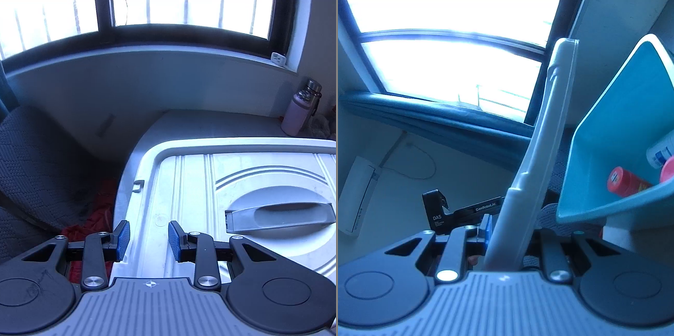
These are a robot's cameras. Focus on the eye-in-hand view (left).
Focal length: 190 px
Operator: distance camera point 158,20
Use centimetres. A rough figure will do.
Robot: 62 cm
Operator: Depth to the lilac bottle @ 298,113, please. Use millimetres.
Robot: 626 mm
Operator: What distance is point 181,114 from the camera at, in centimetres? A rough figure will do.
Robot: 75 cm
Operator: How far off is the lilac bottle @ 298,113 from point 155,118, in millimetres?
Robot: 606 mm
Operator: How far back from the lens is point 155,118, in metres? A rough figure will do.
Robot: 0.79 m
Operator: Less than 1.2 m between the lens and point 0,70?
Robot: yes
